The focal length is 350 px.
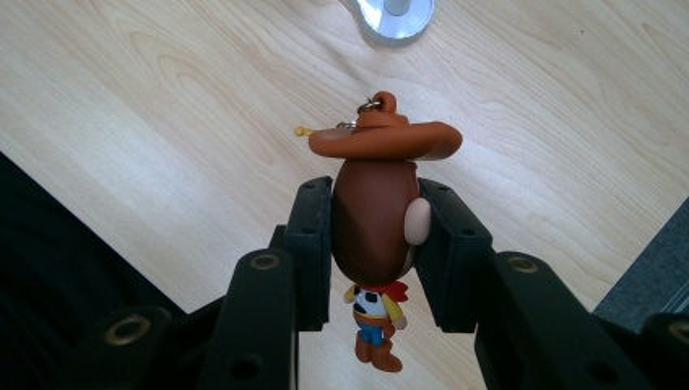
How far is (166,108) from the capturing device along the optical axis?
0.282 metres

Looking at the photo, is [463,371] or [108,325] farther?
[463,371]

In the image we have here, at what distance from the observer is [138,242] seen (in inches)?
10.99

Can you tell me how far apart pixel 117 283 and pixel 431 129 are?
36.1 centimetres

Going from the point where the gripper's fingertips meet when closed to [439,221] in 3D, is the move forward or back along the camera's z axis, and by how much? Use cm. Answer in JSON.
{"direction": "back", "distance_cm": 3.1}

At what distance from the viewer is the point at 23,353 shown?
32.6 cm

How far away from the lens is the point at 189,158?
28.2cm

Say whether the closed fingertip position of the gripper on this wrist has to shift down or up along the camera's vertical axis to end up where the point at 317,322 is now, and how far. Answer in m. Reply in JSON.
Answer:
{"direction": "down", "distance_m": 0.023}

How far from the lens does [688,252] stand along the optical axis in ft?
3.069

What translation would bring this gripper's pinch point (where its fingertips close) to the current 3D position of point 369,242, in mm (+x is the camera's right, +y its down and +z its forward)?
(-2, 5, -25)

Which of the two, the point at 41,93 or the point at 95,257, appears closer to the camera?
the point at 41,93

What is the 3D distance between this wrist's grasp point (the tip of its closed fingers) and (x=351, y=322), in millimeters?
195

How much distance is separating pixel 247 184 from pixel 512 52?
0.794ft

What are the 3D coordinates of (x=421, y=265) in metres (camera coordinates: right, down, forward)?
(0.020, 0.018, 0.091)

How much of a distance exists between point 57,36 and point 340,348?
0.339m

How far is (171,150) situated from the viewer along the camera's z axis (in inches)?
11.09

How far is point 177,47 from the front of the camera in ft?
0.931

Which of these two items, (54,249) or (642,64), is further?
(54,249)

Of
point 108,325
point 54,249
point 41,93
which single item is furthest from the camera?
point 54,249

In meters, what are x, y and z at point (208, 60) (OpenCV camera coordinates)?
(-0.109, -0.108, 0.284)

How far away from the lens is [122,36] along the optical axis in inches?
11.15

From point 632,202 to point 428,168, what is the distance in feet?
0.567

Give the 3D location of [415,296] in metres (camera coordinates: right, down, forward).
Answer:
(0.058, 0.082, 0.285)

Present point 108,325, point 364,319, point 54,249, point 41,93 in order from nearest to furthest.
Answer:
point 108,325 < point 364,319 < point 41,93 < point 54,249

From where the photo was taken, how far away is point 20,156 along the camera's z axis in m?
0.281

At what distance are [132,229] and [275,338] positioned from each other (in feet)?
0.907

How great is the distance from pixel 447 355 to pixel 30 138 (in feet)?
1.239
